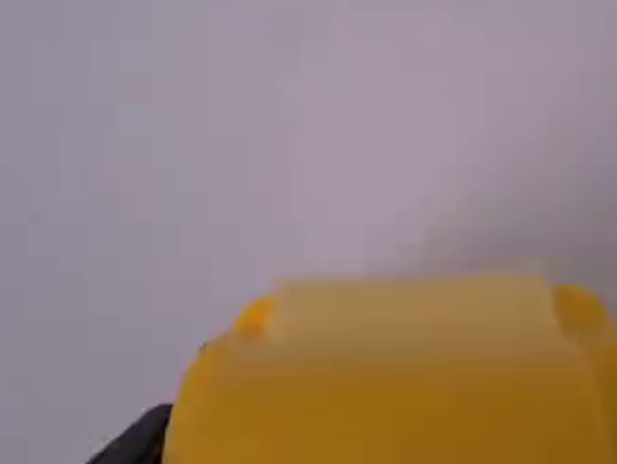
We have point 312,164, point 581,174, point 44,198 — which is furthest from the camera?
point 44,198

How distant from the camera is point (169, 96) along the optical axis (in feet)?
0.62

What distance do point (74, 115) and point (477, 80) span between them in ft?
0.34

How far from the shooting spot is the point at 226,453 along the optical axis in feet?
0.25

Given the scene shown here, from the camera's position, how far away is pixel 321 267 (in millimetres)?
179

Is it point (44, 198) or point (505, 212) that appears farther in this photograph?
point (44, 198)

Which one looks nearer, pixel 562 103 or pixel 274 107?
pixel 562 103

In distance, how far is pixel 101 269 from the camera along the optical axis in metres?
0.20

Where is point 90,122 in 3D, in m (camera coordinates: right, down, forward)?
(-0.054, -0.028, 0.197)

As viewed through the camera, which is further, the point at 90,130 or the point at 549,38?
the point at 90,130

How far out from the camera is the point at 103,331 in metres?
0.20

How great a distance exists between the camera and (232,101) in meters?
0.18

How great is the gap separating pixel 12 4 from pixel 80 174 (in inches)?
1.94

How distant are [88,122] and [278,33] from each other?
54 millimetres

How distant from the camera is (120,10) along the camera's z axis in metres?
0.19

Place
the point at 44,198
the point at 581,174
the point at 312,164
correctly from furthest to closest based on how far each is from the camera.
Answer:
the point at 44,198 > the point at 312,164 > the point at 581,174

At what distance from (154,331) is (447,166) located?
0.08m

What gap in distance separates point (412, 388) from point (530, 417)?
12 millimetres

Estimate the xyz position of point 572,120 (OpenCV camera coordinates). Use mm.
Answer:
(59, -25, 159)

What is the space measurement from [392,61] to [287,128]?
0.097 ft

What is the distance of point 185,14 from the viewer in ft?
0.62

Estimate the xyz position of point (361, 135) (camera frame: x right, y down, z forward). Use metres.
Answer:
(0.013, -0.023, 0.175)

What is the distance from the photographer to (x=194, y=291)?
0.19 m
